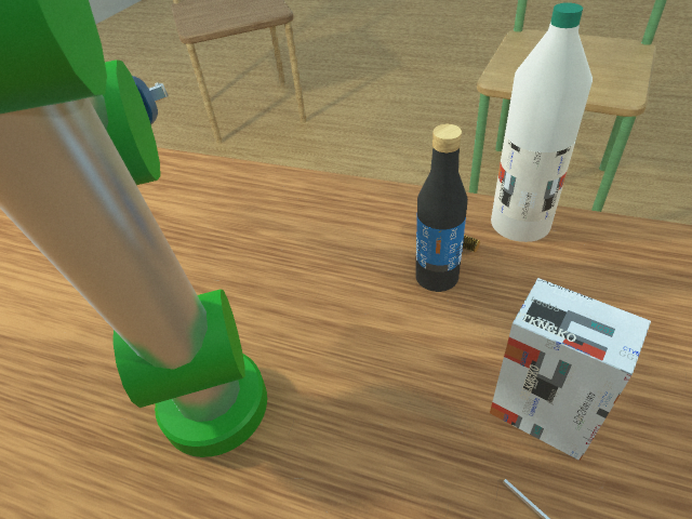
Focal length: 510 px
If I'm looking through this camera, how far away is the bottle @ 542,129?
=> 60.9 centimeters.
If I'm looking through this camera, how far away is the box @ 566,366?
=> 43.7 centimeters.
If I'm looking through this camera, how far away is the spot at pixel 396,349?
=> 62.9 centimeters.
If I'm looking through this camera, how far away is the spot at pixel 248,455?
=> 55.0 centimeters.
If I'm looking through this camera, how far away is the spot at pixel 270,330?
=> 66.6 centimeters.
